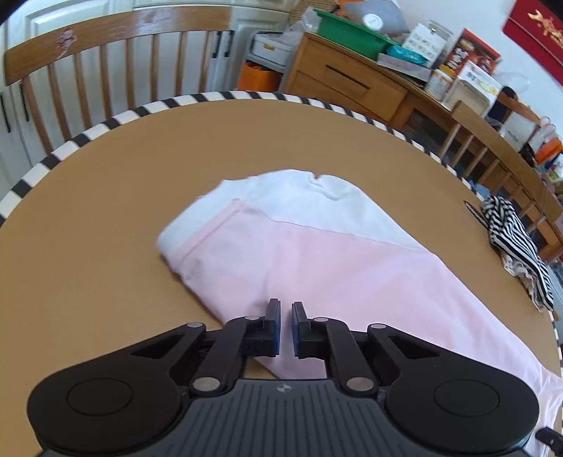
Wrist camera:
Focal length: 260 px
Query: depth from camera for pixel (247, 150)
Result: approximately 278mm
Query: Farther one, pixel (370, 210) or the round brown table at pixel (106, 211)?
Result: pixel (370, 210)
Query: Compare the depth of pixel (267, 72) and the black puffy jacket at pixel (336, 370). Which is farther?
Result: not in the image
